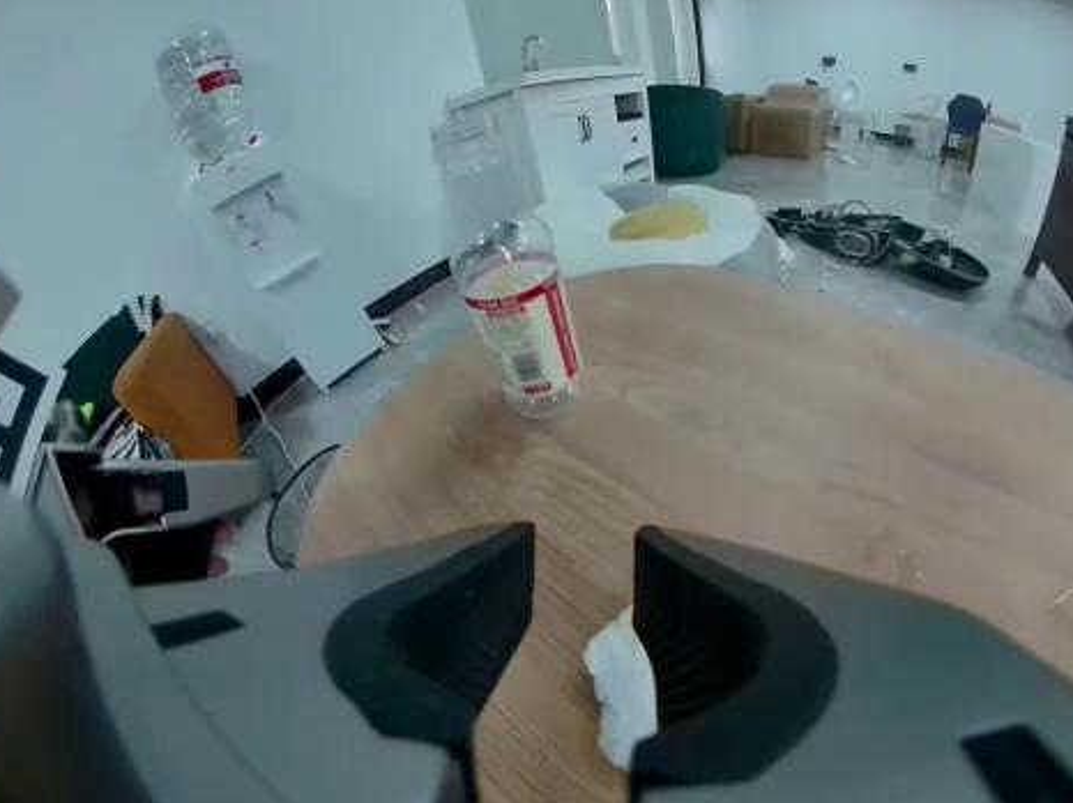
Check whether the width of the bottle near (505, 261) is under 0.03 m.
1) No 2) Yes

1

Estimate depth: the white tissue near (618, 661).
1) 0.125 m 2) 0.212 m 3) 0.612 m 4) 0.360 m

1

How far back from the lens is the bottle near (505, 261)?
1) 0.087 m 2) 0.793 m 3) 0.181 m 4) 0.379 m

3

